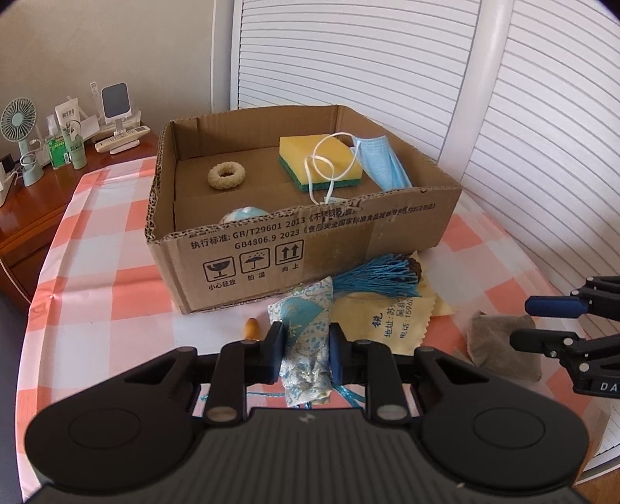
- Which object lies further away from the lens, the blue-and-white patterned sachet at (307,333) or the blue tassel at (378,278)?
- the blue tassel
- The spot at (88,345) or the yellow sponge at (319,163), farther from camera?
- the yellow sponge at (319,163)
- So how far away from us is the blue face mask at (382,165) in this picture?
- roughly 21.8 centimeters
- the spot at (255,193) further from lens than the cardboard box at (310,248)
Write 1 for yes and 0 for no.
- 1
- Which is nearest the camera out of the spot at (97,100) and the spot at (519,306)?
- the spot at (519,306)
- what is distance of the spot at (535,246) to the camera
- roughly 36.3 centimeters
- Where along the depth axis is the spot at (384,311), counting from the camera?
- roughly 18.7 centimeters
